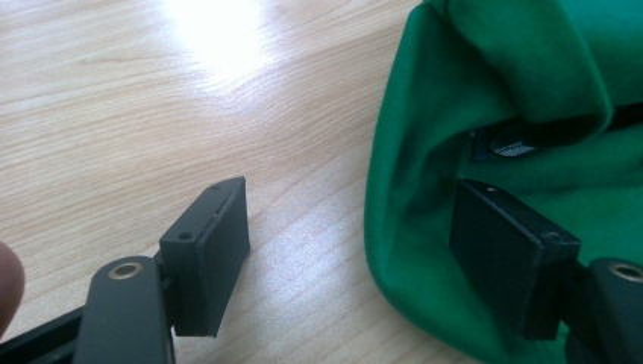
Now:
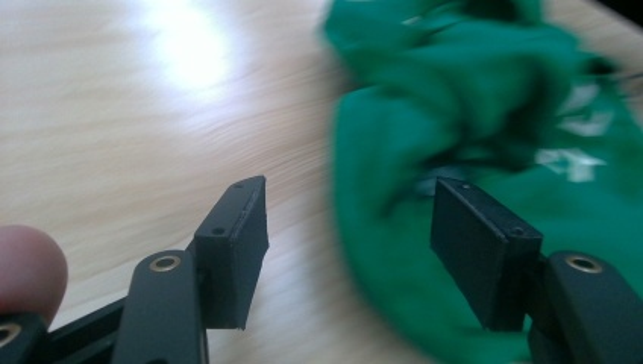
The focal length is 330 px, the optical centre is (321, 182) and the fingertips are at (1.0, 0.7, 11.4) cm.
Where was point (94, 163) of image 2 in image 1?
[110, 137]
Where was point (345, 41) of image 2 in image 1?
out of view
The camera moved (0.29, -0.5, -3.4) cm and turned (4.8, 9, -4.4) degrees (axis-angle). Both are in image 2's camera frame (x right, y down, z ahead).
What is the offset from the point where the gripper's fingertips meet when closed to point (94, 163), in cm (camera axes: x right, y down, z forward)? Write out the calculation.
In image 1: (110, 137)
Lens distortion: small
Corrected for the turn = (110, 137) rotated by (-4.8, -9, 4.4) degrees = (35, 141)
Shift in x = 35 - 94 = -59 px
Pixels from centre = 35 - 321 = -286 px
Depth = (focal length * move right - pixels from centre * move ahead) / shift = (330 * 0.29 - (-286) * (-3.4)) / (-59) = (95.7 - 972.4) / (-59) = -876.7 / (-59) = 14.9 cm
Right of the camera = (x - centre x) * depth / focal length = (94 - 321) * 14.9 / 330 = -10.2 cm
Down from the camera = (y - centre y) * depth / focal length = (163 - 182) * 14.9 / 330 = -0.9 cm
Offset = (right, down, depth) - fingertips = (-10.2, -0.9, 14.9) - (1.0, 0.7, 11.4) = (-11.2, -1.6, 3.5) cm
Between the fingers? no
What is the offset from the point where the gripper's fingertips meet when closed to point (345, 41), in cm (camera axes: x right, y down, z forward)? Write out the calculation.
In image 1: out of view, so can't triangulate
Depth ~ 20.0 cm
Right of the camera = (x - centre x) * depth / focal length = (345 - 321) * 20.0 / 330 = 1.5 cm
Down from the camera = (y - centre y) * depth / focal length = (41 - 182) * 20.0 / 330 = -8.5 cm
Offset = (right, down, depth) - fingertips = (1.5, -8.5, 20.0) - (1.0, 0.7, 11.4) = (0.5, -9.2, 8.6) cm
Between the fingers? no
